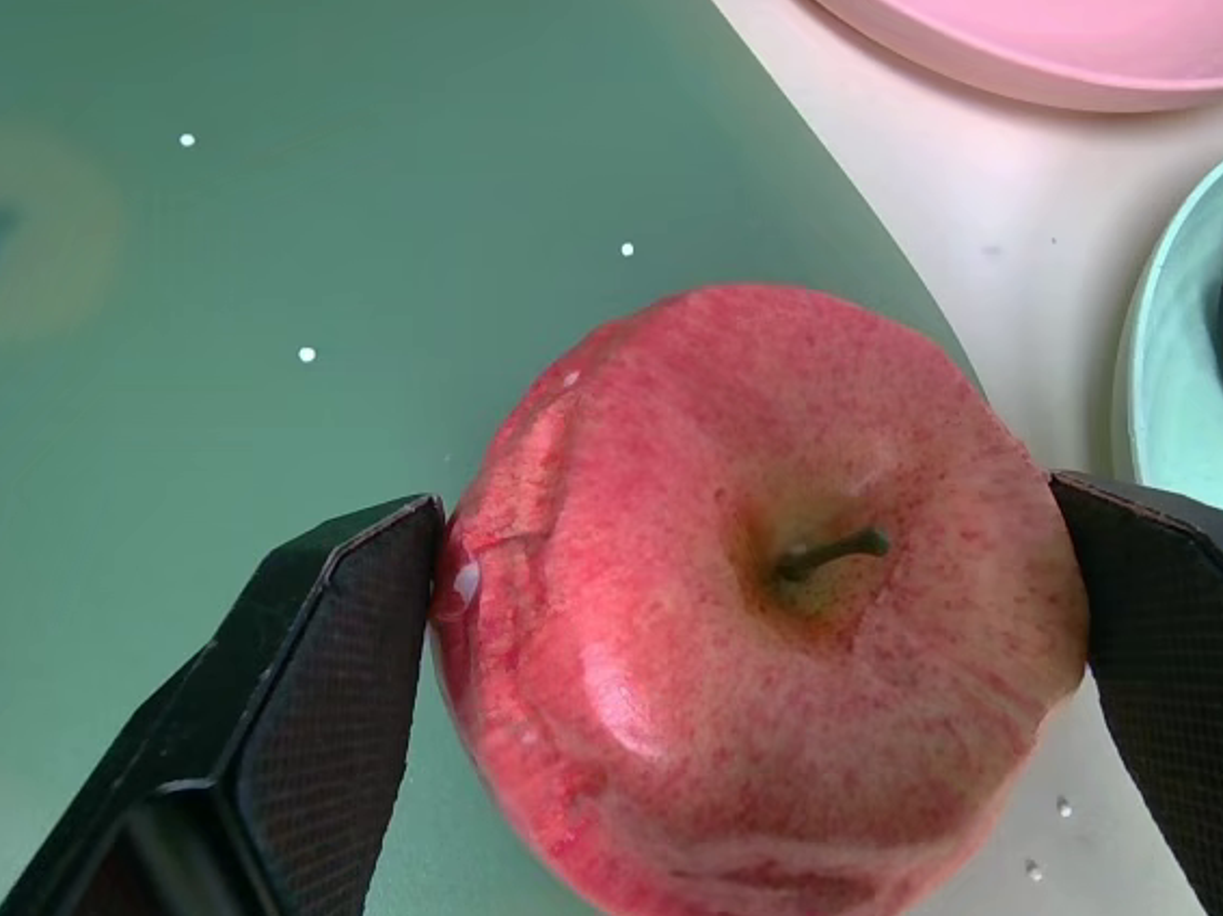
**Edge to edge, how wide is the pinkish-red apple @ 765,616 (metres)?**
Approximately 0.066 metres

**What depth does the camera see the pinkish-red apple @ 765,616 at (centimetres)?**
Approximately 8.1 centimetres

